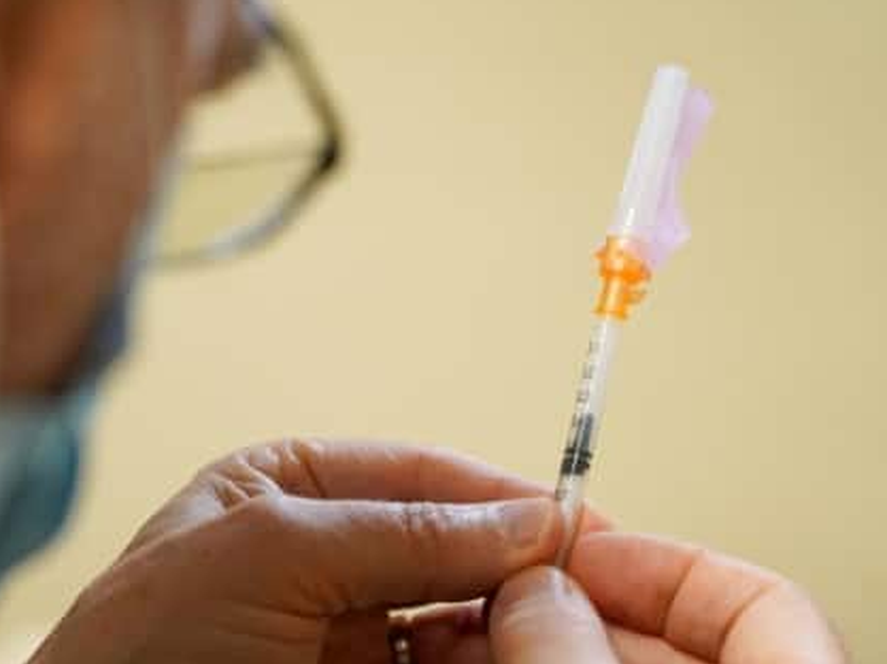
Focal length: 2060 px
Give me the width of the syringe, please.
13 millimetres
If I'm looking through this camera, how far away is the syringe?
1) 510 millimetres
2) 1071 millimetres
3) 242 millimetres
1
What's the end-to-end length of the glasses lens?
1) 49 millimetres
2) 99 millimetres
3) 405 millimetres
4) 200 millimetres
1
What depth does the camera see the glasses lens at?
1) 317 millimetres
2) 216 millimetres
3) 147 millimetres
4) 465 millimetres
4
